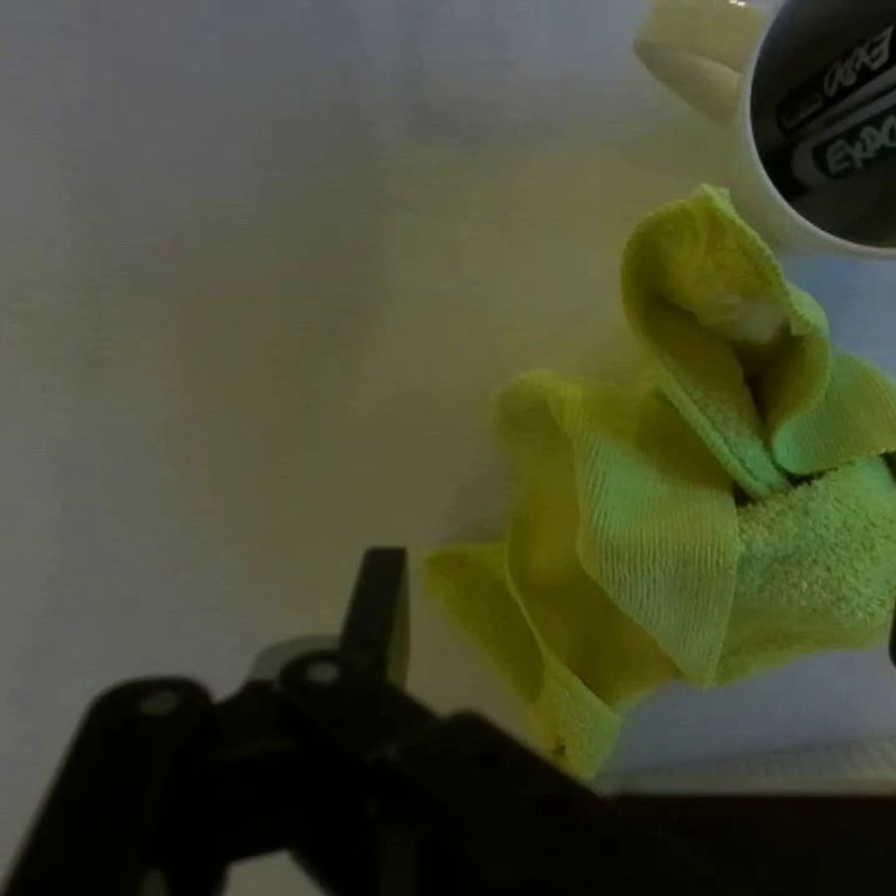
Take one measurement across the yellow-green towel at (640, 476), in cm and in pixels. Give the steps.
Real span ~ 12.9 cm
Edge pixels: (540, 373), (812, 653)
Span in pixels = sqrt((812 - 540)**2 + (653 - 373)**2) = 390 px
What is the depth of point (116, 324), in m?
0.385
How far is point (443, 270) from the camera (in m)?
0.361
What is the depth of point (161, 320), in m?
0.382
